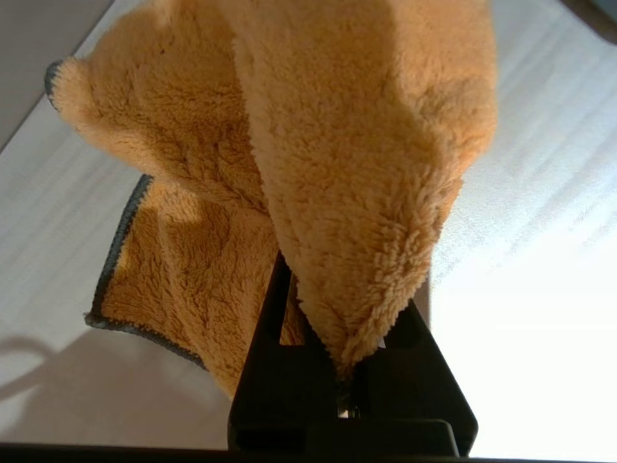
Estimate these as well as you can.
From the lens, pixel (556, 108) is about 15.9 cm away.
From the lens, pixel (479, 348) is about 17.0 cm away.
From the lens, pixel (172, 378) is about 17.8 cm away.
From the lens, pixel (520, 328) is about 16.8 cm away.
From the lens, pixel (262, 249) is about 15.1 cm away.
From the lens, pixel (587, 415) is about 17.0 cm away.
